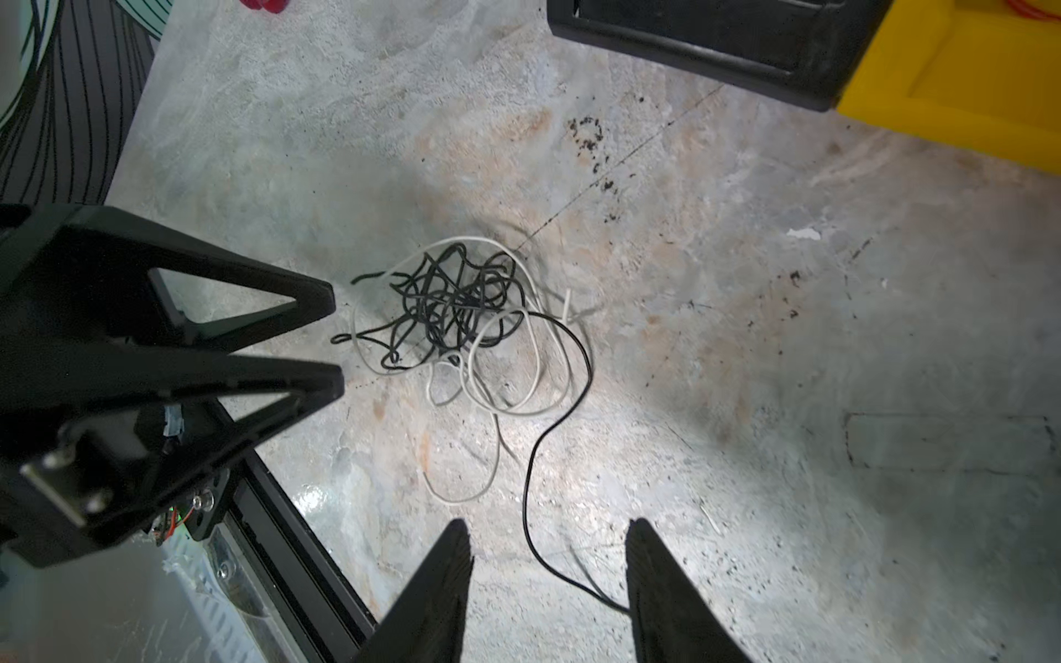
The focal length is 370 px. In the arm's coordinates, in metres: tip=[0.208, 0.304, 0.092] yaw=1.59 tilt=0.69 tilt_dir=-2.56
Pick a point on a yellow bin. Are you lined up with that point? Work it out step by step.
Yellow bin: at (956, 79)
Spot straight below the gripper: (615, 461)
Error right in the picture: about 0.108 m
Error up in the picture: about 0.116 m
Picture right, in the arm's axes = (cos(yaw), sin(yaw)) = (cos(1.59), sin(1.59)) = (-0.019, 1.000)
Picture up, in the arm's axes = (-sin(yaw), cos(yaw)) = (-1.000, -0.019)
Move = error right * picture right + error up * picture up = 0.108 * (-0.019, 1.000) + 0.116 * (-1.000, -0.019) = (-0.118, 0.106) m
New position = tip + move = (0.208, 0.304) + (-0.118, 0.106) = (0.090, 0.410) m
Length of the move = sqrt((-0.118)^2 + 0.106^2) = 0.159 m
Lined up (within 0.02 m)? 0.159 >= 0.02, so no
